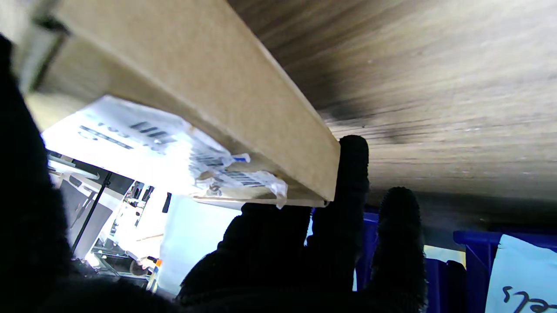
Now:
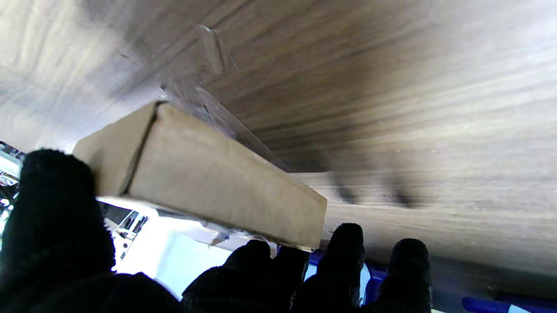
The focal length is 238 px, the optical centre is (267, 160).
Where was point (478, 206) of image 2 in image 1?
[469, 126]
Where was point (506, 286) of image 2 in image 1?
[498, 216]
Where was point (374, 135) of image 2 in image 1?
[340, 43]
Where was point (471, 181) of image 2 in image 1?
[461, 93]
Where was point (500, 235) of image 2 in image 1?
[494, 160]
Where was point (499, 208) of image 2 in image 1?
[495, 126]
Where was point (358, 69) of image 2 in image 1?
out of view
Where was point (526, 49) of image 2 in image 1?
out of view
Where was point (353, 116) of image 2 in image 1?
[309, 17]
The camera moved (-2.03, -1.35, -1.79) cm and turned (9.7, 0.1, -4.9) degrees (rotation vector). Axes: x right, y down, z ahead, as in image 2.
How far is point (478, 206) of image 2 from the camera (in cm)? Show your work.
Same point in image 1: (469, 126)
Lens distortion: small
Corrected for the turn = (469, 126) rotated by (-9.7, -0.1, 4.9) degrees = (468, 184)
Parallax in y = 184 - 206 = -22 px
Pixels from centre = 184 - 160 = 24 px
Depth = (focal length * move down - pixels from centre * move ahead) / parallax = (238 * (-1.35) - 24 * (-1.79)) / (-22) = (-321.3 - (-42.96)) / (-22) = -278.34 / (-22) = 12.7 cm
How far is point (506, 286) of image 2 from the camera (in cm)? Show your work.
Same point in image 1: (498, 216)
Lens distortion: too large to triangulate
Depth by eye ≈ 20.3 cm
